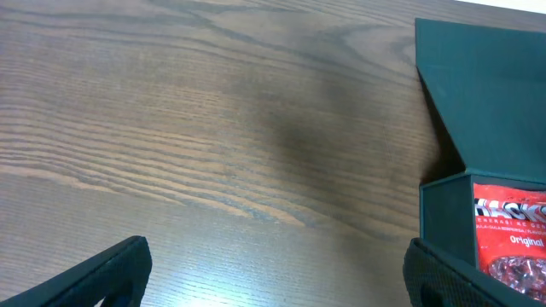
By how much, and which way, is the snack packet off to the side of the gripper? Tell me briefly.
Around 23 centimeters to the right.

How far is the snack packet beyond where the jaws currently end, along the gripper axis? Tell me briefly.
Roughly 15 centimeters ahead of the tips.

